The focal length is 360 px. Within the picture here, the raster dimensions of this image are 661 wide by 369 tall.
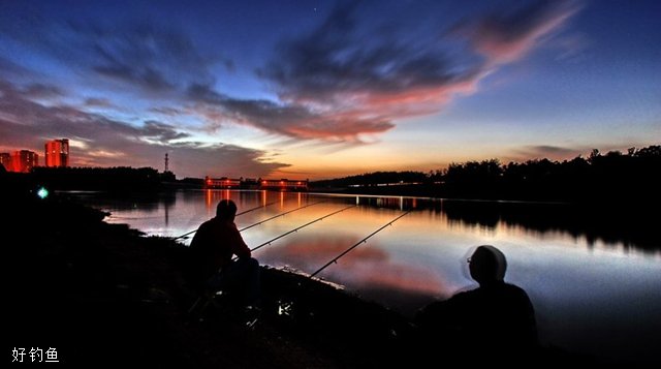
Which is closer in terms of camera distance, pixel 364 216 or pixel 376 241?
pixel 376 241

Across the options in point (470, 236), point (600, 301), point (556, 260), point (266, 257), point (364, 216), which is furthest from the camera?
point (364, 216)

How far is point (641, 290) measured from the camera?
19.1m

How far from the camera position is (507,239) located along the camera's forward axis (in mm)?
39469

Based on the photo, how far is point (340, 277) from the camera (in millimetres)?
18469

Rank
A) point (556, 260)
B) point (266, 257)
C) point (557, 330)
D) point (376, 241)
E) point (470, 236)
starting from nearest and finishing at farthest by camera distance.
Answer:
point (557, 330)
point (266, 257)
point (556, 260)
point (376, 241)
point (470, 236)

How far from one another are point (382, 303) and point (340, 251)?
1457 centimetres

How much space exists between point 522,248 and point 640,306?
707 inches

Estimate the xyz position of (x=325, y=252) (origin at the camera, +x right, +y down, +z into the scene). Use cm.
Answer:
(-36, 532, 2778)

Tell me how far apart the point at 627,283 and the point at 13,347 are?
2705 centimetres

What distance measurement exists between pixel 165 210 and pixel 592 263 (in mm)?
62998

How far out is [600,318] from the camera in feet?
47.3

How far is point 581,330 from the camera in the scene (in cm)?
1295

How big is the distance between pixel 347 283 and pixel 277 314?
829 cm

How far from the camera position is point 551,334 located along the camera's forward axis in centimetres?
1233

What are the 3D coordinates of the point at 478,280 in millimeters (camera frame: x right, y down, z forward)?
(1360, 882, 3268)

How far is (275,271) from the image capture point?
15477mm

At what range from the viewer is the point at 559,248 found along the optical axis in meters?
33.7

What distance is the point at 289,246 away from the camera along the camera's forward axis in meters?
29.7

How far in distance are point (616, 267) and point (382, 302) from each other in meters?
21.9

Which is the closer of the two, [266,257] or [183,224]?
[266,257]

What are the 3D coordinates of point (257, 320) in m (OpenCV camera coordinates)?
(-1.56, 2.93, 7.64)

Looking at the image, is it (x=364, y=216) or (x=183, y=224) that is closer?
(x=183, y=224)
